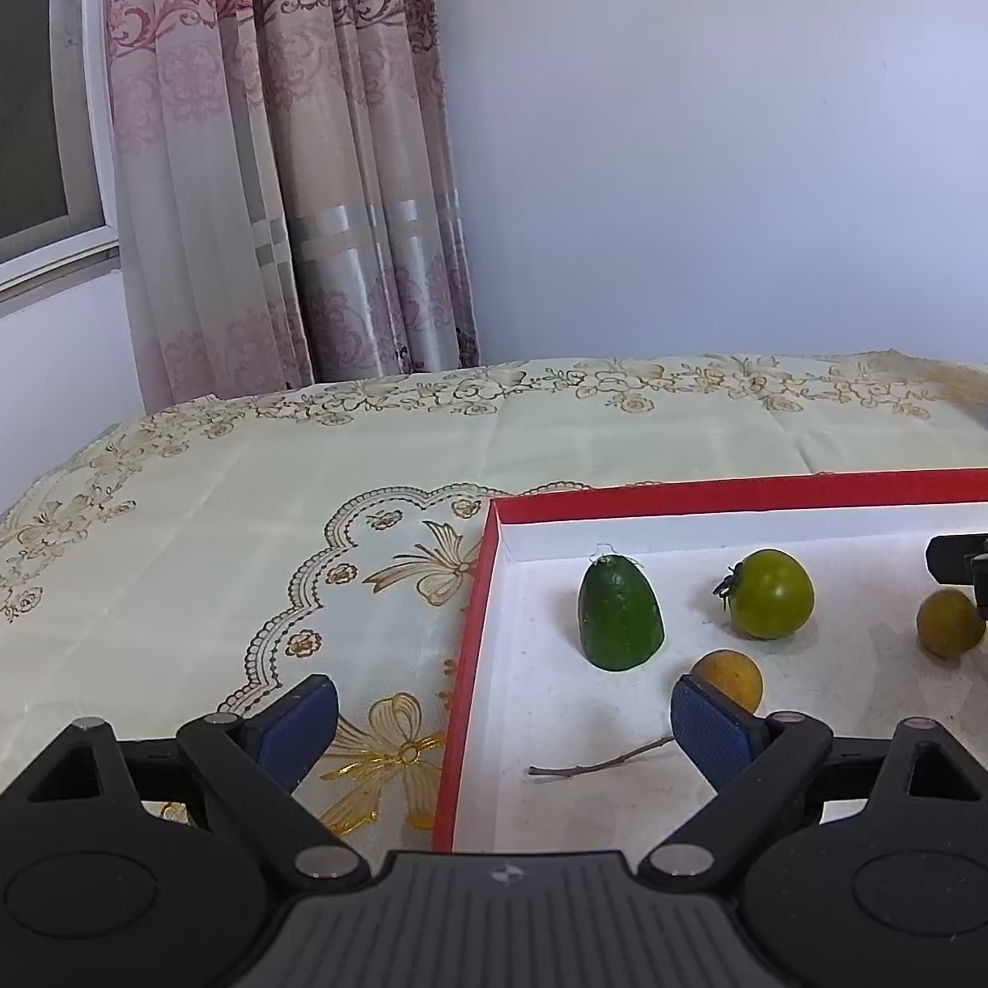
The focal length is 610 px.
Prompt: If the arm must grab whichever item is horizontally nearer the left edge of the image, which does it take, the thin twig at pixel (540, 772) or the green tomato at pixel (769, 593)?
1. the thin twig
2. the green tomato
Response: 1.

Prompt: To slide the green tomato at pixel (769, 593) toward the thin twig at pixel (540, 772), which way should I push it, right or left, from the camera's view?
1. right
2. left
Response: 2.

